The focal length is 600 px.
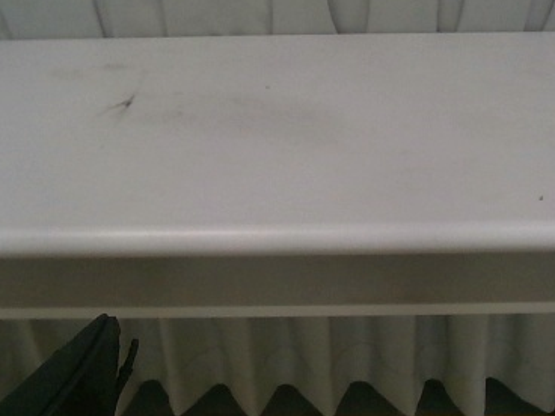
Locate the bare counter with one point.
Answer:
[305, 137]

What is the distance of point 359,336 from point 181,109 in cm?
51.7

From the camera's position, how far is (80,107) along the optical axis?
0.59 metres

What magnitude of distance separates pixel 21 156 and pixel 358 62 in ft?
1.19

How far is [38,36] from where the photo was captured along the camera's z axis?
0.73 m

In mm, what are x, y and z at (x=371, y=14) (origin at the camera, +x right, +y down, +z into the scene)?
(113, -233, 710)

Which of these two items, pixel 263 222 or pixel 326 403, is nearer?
pixel 263 222

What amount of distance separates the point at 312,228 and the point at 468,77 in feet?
0.99

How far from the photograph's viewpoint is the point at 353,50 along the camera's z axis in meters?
0.70

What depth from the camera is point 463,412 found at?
0.96m

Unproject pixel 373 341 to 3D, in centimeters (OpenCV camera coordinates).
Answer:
(15.0, 20.9, 94.8)

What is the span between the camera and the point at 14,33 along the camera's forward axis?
73.5 centimetres

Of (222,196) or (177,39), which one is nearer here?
(222,196)

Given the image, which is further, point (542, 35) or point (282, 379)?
point (282, 379)

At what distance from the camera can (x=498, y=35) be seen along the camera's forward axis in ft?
2.42

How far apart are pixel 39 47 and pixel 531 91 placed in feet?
1.88

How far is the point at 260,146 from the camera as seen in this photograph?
520mm

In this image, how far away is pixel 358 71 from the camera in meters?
0.64
